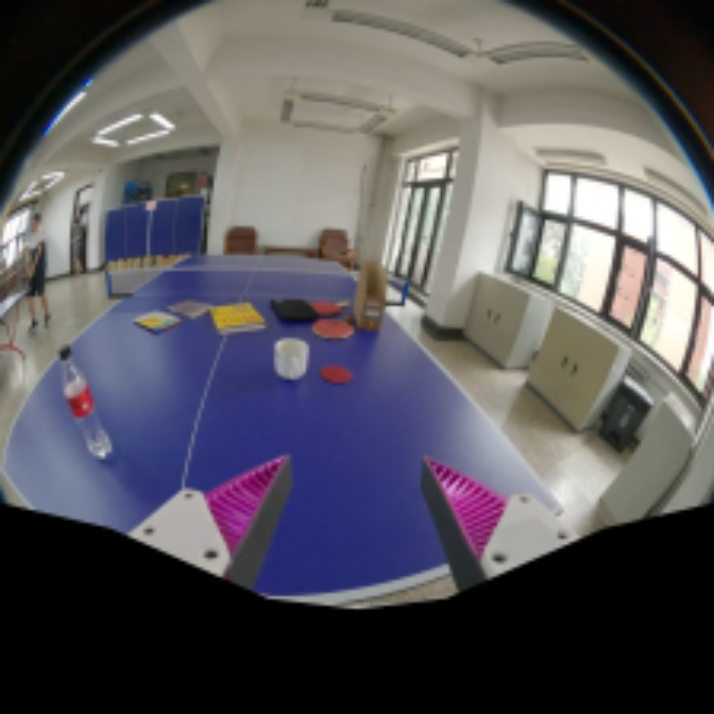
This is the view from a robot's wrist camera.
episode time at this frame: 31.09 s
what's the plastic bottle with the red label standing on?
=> The bottle is standing on the table tennis table.
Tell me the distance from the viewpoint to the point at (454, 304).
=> About 11 feet.
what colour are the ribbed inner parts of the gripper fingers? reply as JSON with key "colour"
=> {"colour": "magenta"}
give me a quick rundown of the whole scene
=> A two-finger gripper is facing a table tennis table in a bright room with large windows on the right. A bottle, a mug, some books and a few red round items are on the table. Cabinets stand along the window side, and a person is standing off to the left.
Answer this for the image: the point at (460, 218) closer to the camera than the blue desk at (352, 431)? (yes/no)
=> No.
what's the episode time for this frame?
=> 31.09 s
